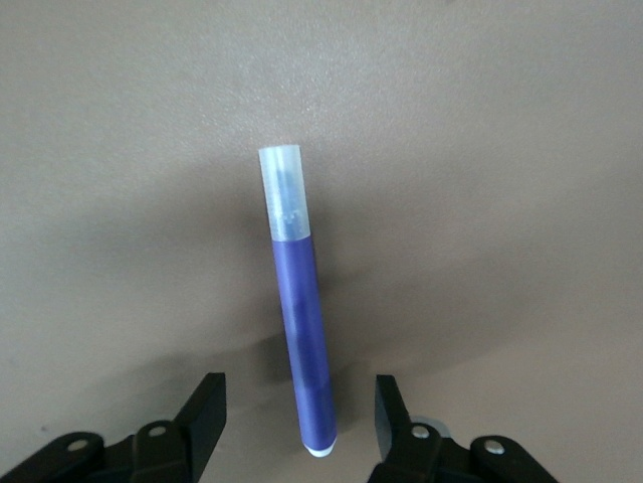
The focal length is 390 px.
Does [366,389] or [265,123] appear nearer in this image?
[265,123]

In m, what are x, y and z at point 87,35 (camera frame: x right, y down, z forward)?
(-0.082, -0.073, 0.134)

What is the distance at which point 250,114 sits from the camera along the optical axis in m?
0.146

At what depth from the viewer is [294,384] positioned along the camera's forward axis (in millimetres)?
162

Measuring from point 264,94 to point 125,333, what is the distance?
0.361ft

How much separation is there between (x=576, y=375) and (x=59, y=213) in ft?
0.777

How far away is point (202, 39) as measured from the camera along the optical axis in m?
0.139

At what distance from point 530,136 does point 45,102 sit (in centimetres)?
18.6

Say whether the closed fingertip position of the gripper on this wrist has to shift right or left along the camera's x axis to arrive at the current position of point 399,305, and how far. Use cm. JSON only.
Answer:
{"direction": "right", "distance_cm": 4.3}

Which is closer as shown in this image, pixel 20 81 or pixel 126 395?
pixel 20 81

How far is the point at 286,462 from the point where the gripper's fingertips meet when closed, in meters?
0.040

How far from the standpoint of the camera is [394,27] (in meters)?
0.146

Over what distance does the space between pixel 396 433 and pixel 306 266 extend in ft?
0.220

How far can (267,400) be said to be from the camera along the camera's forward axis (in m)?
0.170

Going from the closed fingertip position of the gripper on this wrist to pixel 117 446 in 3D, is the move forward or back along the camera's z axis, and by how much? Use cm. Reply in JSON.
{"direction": "back", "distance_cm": 5.2}

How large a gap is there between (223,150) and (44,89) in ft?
0.211

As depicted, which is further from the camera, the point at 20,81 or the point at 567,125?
the point at 567,125

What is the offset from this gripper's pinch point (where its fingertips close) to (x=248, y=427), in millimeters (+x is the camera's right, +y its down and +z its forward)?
(-23, 18, 7)

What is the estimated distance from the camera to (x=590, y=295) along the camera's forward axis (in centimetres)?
17.8

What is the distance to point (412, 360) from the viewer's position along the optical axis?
17.4cm

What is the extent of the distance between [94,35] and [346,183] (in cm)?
10.3

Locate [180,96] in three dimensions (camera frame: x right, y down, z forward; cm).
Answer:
(-5.3, -5.5, 14.2)

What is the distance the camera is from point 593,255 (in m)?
0.174

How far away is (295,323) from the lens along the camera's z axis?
15.4 cm

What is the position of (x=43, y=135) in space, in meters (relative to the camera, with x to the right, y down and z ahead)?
(-0.101, -0.040, 0.139)
